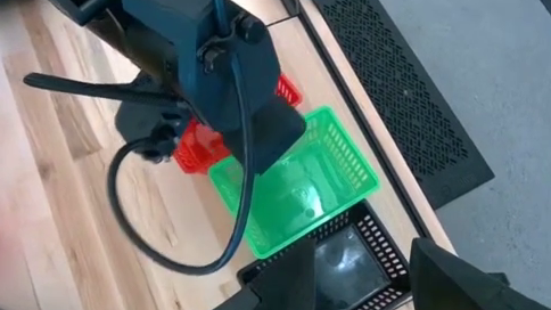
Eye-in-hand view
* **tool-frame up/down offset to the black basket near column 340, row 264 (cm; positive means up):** -17.9
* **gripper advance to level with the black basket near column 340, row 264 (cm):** 28.5
